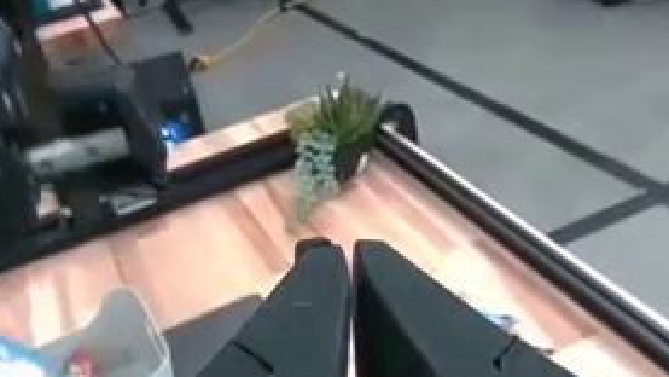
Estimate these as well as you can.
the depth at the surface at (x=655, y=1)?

The image puts the surface at (x=655, y=1) at a depth of 359.1 cm.

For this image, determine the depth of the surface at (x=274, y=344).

The surface at (x=274, y=344) is at a depth of 7.5 cm.

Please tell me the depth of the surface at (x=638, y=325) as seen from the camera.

Relative to the camera, the surface at (x=638, y=325) sits at a depth of 64.0 cm.

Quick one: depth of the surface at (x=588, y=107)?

The surface at (x=588, y=107) is at a depth of 283.4 cm.

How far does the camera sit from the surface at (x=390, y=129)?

The z-distance from the camera to the surface at (x=390, y=129) is 99.8 cm.

